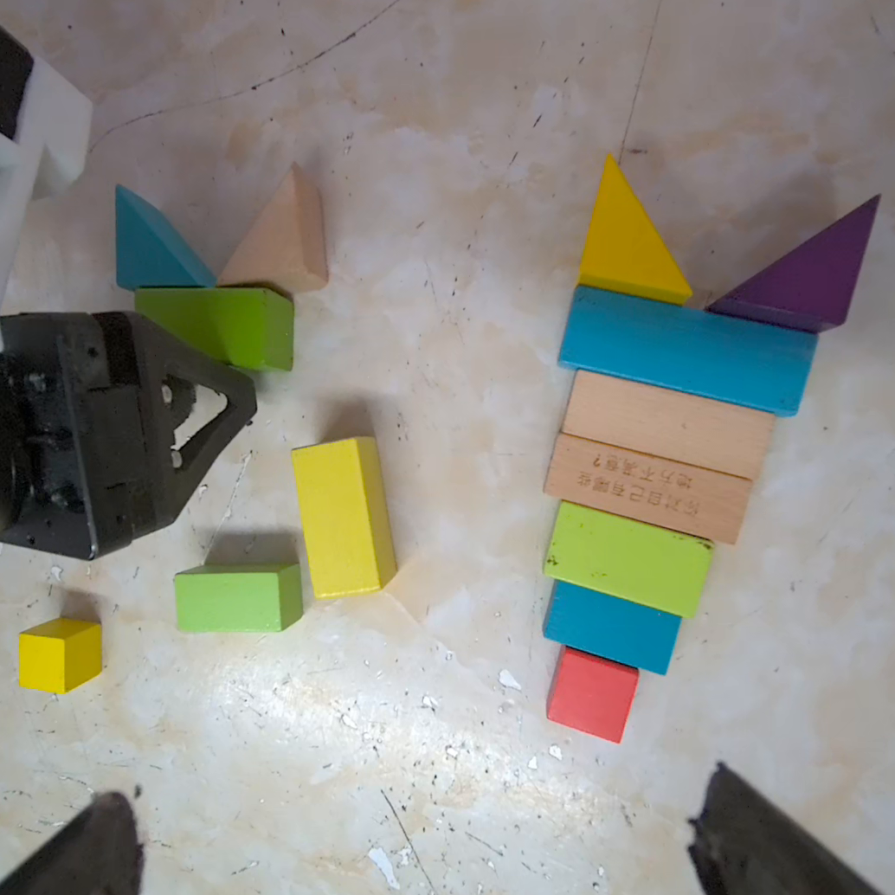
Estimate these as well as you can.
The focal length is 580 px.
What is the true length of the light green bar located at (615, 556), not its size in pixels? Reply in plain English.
I'd put the light green bar located at (615, 556) at 2.4 in.
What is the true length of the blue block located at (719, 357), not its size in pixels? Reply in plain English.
I'd put the blue block located at (719, 357) at 3.6 in.
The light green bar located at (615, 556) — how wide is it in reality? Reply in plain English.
1.2 in or so.
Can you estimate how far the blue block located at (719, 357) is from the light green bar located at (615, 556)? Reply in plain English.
roughly 3.2 in
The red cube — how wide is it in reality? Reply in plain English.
I'd say 1.3 in.
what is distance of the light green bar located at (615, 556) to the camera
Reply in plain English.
9.2 in or so.
